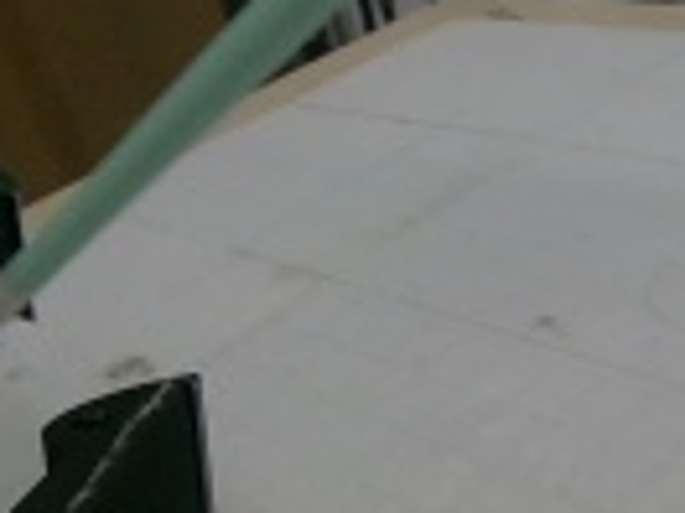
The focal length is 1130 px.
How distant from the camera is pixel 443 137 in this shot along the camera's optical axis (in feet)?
1.778

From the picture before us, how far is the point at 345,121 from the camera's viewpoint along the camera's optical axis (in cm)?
60.1

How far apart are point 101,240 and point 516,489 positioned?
0.305m

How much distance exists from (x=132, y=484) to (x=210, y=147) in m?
0.548

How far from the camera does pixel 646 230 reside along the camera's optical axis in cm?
40.5

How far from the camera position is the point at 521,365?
35.1 centimetres

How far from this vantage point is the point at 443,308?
1.304ft

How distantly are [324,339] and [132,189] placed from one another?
23.6cm

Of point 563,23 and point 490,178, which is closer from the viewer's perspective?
point 490,178

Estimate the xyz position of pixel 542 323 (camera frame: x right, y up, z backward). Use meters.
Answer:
(0.066, -0.022, -0.368)

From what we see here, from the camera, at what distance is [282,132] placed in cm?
61.6

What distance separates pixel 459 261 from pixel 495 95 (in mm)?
173

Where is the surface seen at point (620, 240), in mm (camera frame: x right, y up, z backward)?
(101, 6, -403)

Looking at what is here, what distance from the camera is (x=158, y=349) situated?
43.4 cm

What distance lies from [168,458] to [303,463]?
0.251 meters

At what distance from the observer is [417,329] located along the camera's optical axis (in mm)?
390

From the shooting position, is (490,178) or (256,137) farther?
(256,137)

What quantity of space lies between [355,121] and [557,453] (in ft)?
1.049

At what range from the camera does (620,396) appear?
0.320 meters

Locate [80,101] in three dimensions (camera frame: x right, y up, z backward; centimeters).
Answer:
(-40.0, 23.7, -189.3)
